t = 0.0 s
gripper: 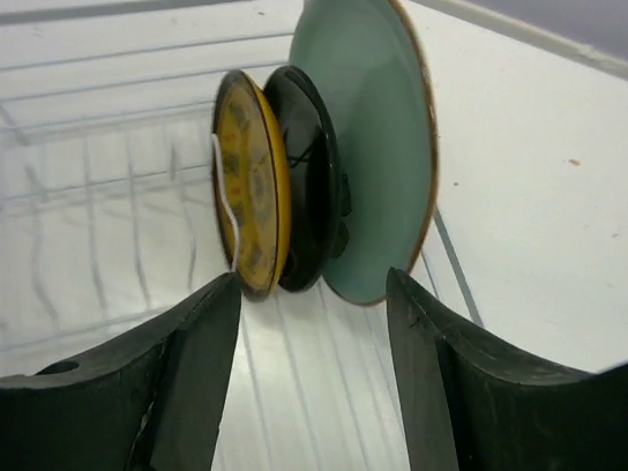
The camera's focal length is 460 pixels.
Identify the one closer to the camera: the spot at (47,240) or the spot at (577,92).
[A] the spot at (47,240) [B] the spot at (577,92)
[A]
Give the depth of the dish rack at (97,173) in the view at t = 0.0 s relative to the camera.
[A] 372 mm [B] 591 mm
[A]
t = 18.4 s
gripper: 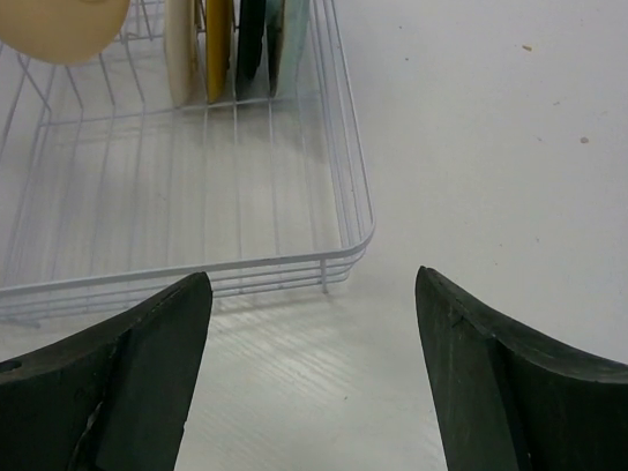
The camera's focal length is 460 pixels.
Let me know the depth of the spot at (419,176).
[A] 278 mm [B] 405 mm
[B]
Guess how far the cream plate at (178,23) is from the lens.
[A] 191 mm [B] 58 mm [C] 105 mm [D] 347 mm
[D]
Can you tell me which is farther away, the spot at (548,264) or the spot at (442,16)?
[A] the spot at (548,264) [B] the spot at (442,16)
[B]
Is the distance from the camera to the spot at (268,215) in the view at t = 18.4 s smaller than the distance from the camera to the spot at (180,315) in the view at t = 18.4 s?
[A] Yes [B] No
[B]
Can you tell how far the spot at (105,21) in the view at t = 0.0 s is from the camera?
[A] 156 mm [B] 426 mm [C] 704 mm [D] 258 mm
[B]
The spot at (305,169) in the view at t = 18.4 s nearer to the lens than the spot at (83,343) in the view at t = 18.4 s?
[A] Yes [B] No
[B]
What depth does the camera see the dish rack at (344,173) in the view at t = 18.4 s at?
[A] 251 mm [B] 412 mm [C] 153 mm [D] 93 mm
[B]
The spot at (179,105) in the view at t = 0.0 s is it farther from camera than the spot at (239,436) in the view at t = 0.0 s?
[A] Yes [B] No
[A]
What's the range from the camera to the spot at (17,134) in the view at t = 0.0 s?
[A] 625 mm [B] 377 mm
[B]
